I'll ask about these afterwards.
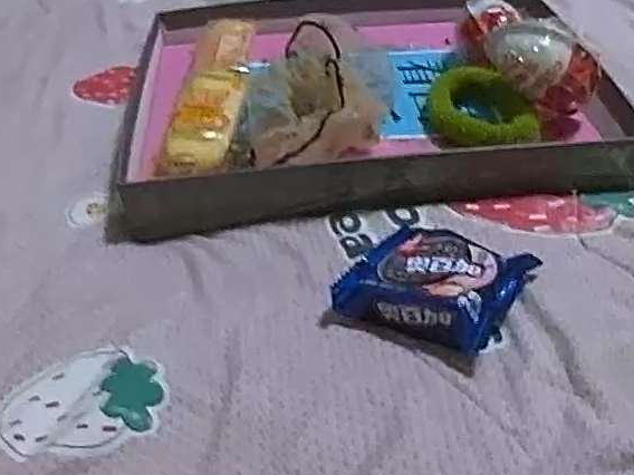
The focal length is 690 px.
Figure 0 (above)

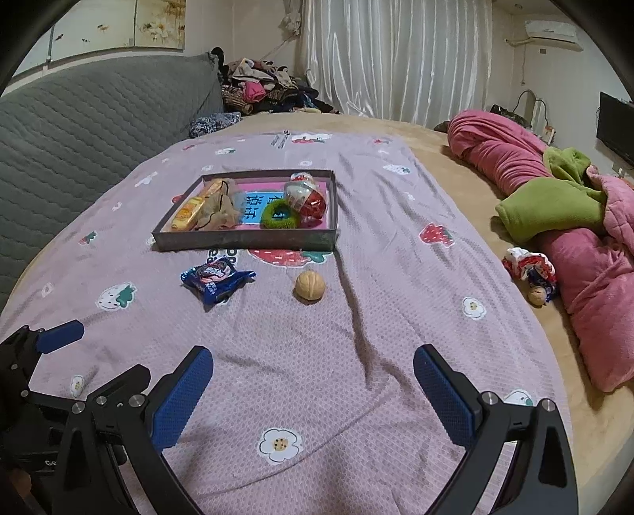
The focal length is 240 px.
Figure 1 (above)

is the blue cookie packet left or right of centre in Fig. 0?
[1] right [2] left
1
